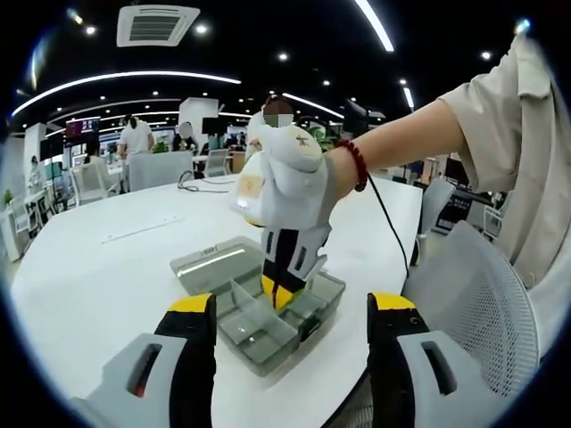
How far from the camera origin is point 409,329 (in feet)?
0.20

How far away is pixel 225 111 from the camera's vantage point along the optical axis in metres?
5.26

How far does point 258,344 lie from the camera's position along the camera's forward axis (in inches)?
7.22

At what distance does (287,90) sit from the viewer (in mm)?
4705

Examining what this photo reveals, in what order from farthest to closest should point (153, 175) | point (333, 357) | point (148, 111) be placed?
1. point (148, 111)
2. point (153, 175)
3. point (333, 357)

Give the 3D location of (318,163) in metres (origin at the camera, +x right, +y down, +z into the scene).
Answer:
(0.018, -0.031, 0.114)

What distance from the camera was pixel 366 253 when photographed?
0.40m

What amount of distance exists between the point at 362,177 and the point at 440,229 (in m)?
3.21

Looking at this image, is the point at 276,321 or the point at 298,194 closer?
the point at 298,194

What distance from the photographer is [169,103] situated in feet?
14.07

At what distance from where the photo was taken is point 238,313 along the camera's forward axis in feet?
0.74

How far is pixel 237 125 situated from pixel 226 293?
6.31 m

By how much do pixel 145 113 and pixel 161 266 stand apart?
686.6 centimetres

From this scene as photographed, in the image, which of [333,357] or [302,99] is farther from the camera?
[302,99]

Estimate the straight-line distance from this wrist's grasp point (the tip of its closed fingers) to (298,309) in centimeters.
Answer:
14.9

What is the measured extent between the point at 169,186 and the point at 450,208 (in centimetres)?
336.6

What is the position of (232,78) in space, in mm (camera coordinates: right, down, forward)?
(-1456, -3421, 3695)

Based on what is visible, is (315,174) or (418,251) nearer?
(315,174)

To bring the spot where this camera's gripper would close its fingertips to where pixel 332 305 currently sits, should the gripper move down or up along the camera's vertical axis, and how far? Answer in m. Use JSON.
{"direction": "down", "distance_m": 0.058}

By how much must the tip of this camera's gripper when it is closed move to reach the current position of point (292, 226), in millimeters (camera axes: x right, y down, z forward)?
(-2, -49, 25)

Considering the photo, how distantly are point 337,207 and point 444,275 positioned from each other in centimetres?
52.8

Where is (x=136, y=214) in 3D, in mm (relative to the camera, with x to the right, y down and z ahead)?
(-548, 4, 510)

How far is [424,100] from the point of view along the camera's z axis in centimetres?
353.7

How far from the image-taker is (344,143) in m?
0.16

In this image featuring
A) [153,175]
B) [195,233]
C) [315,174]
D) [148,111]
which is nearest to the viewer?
[315,174]

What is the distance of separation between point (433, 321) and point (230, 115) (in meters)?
6.52

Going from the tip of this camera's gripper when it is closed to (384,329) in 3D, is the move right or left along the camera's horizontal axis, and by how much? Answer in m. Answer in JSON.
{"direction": "right", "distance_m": 0.040}
